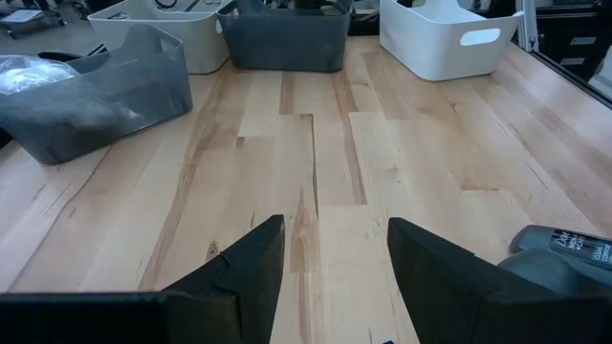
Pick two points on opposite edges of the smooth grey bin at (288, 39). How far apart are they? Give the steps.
Actual size ≈ 17.6 cm
Edges: (225, 36), (346, 36)
Apparent size = 346 − 225 = 121 px
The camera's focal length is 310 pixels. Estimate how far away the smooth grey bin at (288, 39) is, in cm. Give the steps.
Distance = focal length × actual size / apparent size = 310 × 17.6 / 121 = 45.1 cm
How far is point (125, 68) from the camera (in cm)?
32.4
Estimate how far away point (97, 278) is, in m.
0.224
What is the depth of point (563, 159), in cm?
30.7
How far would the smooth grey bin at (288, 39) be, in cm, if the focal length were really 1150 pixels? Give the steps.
Distance = focal length × actual size / apparent size = 1150 × 17.6 / 121 = 167.3 cm
